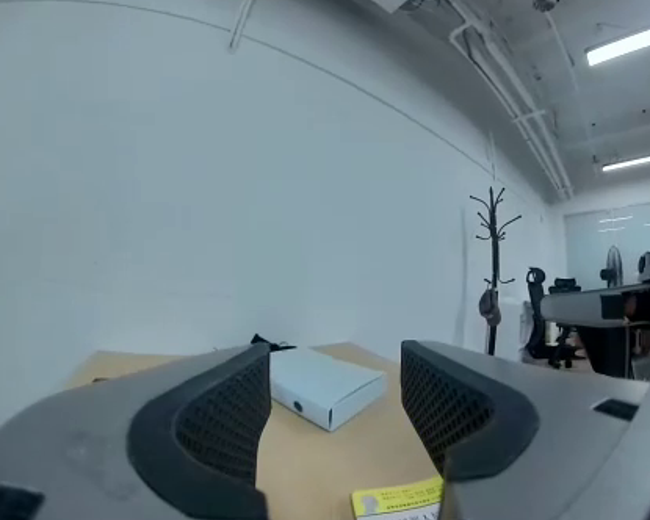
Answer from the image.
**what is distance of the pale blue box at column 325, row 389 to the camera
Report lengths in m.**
0.505

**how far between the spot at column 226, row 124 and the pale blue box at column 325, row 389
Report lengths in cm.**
92.2

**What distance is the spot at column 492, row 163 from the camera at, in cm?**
200.7

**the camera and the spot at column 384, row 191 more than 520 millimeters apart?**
Yes

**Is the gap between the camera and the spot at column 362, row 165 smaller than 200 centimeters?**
Yes

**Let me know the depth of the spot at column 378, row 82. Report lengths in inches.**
46.5

